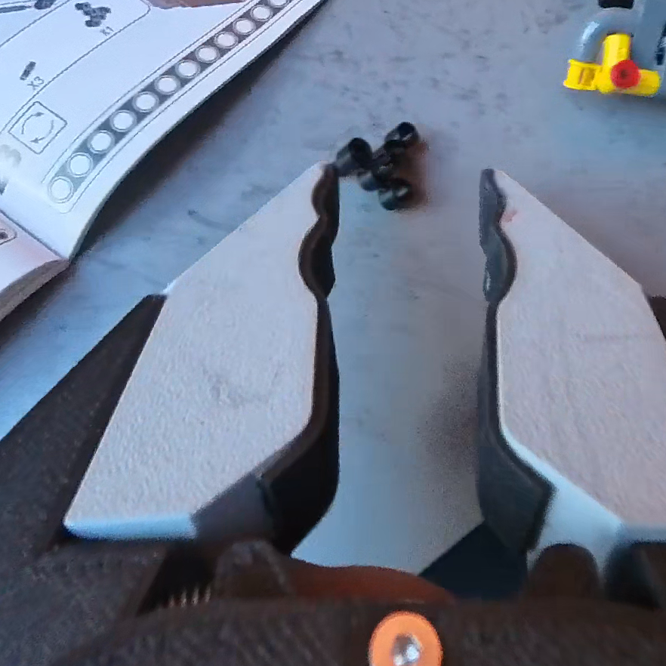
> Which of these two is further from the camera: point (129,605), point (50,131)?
point (50,131)
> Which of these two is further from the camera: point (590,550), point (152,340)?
point (152,340)
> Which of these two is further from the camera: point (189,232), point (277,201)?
point (189,232)
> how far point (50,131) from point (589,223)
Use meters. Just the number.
0.152
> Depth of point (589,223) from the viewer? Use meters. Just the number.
0.170
